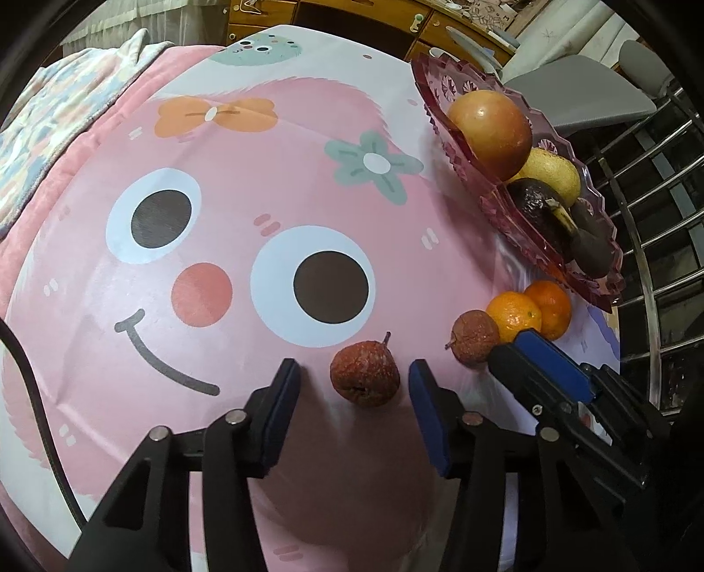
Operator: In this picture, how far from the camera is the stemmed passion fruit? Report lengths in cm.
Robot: 11.1 cm from the camera.
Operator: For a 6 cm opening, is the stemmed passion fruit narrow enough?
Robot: yep
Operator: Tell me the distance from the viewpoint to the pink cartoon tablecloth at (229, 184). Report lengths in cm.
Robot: I'd say 14.4 cm.
